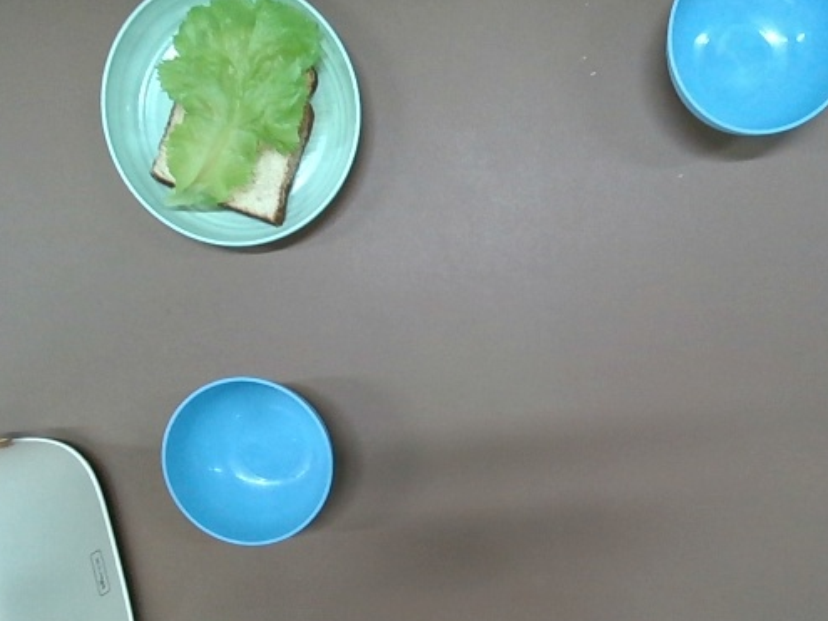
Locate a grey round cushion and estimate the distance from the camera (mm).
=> No grey round cushion visible
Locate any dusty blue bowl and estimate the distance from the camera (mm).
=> (246,462), 545 mm
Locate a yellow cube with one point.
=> Not in frame
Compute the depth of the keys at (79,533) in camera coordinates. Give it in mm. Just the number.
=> Not in view
